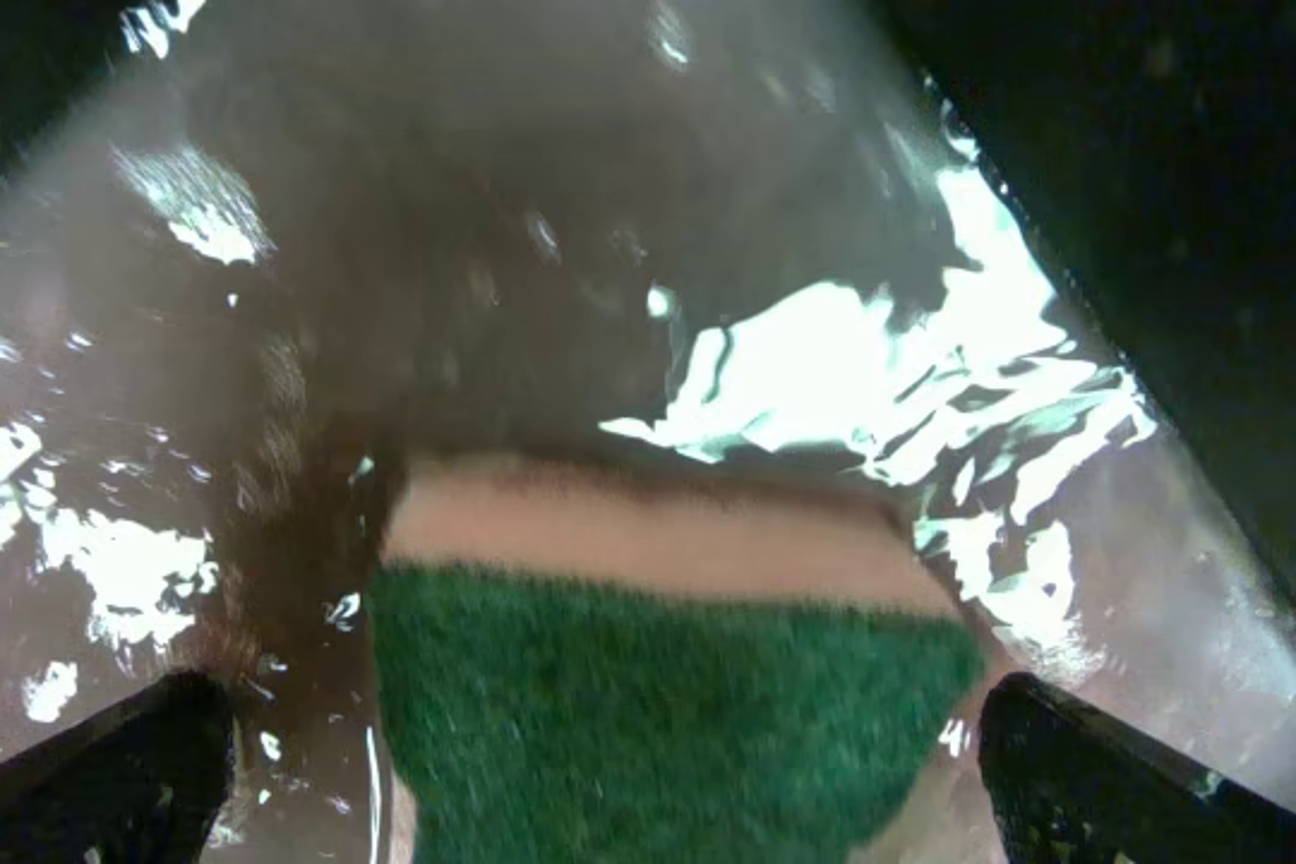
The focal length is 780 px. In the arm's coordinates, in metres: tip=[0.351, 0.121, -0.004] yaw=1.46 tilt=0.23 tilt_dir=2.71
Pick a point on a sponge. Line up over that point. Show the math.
Sponge: pixel (663, 697)
Where the gripper would land: (600, 710)
Offset right in the image ≈ 0.006 m
Offset up in the image ≈ 0.006 m
Image right, in the arm's axes = (cos(yaw), sin(yaw)) = (cos(1.46), sin(1.46)) = (0.111, 0.994)
Image up, in the arm's axes = (-sin(yaw), cos(yaw)) = (-0.994, 0.111)
Move = offset right × image right + offset up × image up = 0.006 × (0.111, 0.994) + 0.006 × (-0.994, 0.111) = (-0.005, 0.007) m
Goal = tip + move = (0.351, 0.121) + (-0.005, 0.007) = (0.346, 0.128) m
Distance to move = √((-0.005)² + 0.007²) = 0.009 m
Already lined up (within 0.02 m)? 0.009 < 0.02, so yes
